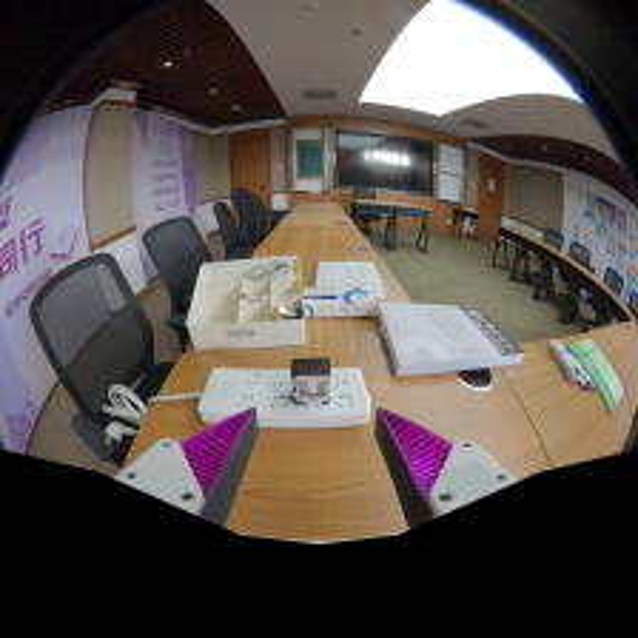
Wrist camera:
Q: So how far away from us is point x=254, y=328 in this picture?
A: roughly 16.5 inches
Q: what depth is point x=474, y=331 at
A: roughly 17.0 inches
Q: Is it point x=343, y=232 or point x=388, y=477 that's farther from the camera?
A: point x=343, y=232
